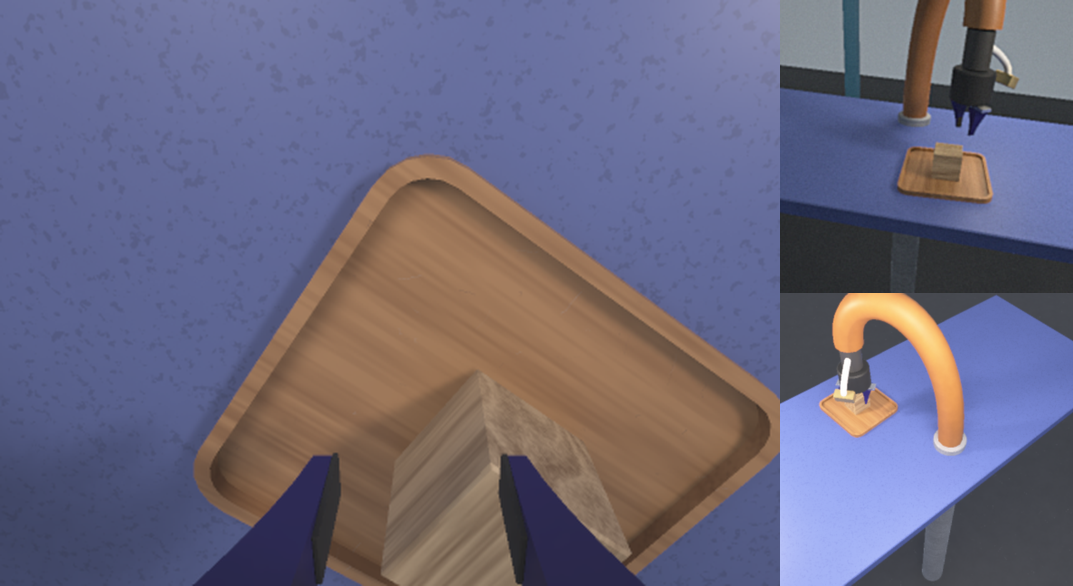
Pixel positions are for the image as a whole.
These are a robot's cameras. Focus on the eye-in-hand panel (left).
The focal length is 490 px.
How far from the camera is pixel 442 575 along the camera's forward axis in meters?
0.145

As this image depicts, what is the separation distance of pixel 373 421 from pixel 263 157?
105 mm

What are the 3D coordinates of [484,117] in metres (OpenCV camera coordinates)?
(0.030, -0.055, 0.150)

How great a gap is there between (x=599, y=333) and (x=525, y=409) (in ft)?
0.125

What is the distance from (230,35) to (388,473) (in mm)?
166

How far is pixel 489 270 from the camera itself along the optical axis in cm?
16.5

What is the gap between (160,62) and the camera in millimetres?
155

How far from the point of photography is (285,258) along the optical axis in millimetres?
174

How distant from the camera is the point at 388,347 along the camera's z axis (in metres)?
0.179

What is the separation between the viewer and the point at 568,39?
0.459ft

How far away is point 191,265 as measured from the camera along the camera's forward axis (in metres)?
0.178

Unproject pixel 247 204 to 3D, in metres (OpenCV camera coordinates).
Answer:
(-0.048, -0.030, 0.168)

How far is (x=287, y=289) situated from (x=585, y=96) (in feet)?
0.390

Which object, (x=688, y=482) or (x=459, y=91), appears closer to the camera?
(x=459, y=91)

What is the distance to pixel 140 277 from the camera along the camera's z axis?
0.182m
